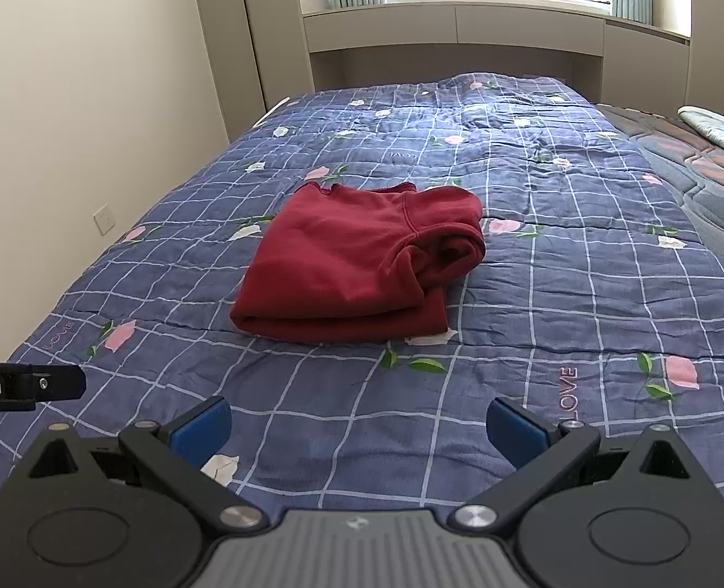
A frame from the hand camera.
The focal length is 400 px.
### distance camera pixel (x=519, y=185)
approx. 56.0 cm

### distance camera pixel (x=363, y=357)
approx. 35.4 cm

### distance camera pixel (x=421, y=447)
approx. 26.4 cm

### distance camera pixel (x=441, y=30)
approx. 144.4 cm

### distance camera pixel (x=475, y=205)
approx. 42.8 cm

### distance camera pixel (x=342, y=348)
approx. 36.7 cm

